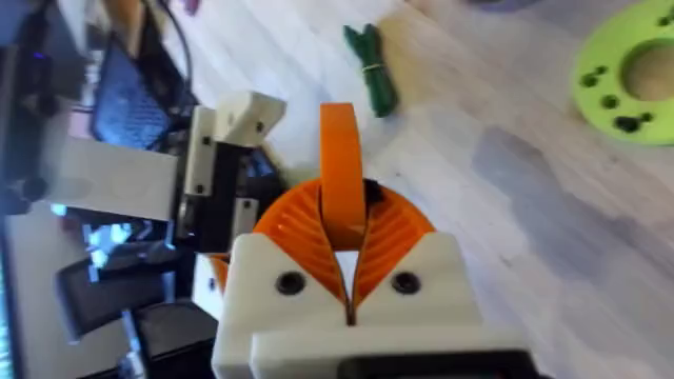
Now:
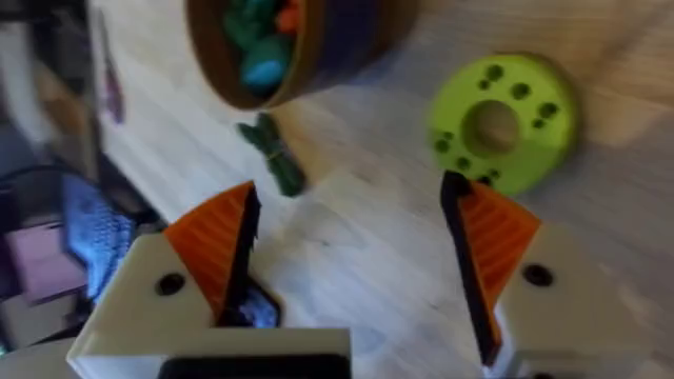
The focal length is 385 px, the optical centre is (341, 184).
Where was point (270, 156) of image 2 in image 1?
[368, 66]
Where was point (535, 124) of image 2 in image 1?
out of view
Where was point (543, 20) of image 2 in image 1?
out of view
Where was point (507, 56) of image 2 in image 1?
out of view
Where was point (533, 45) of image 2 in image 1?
out of view
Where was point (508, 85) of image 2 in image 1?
out of view
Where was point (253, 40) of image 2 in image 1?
out of view
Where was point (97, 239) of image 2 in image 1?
[123, 127]
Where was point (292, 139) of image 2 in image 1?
[391, 60]
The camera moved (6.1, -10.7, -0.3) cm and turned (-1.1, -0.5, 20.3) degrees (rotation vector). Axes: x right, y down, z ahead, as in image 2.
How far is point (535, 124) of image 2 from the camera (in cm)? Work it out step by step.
Same point in image 1: out of view, so can't triangulate
Depth ≈ 23.4 cm
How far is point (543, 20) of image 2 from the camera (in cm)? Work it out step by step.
Same point in image 1: out of view, so can't triangulate
Depth ≈ 23.7 cm
